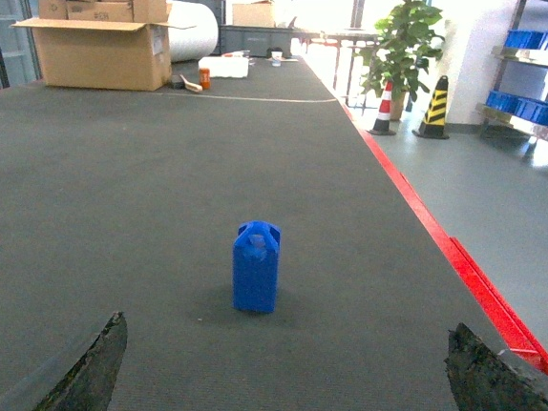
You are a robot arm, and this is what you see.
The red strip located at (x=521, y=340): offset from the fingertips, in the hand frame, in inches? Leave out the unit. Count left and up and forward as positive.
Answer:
-9, -7, 6
